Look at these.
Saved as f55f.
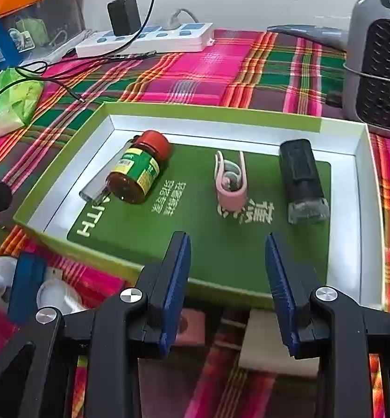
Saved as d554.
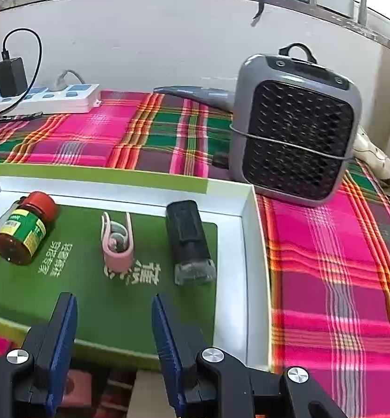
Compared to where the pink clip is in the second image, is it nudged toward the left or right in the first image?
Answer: right
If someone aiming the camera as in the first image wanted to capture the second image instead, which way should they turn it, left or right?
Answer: right
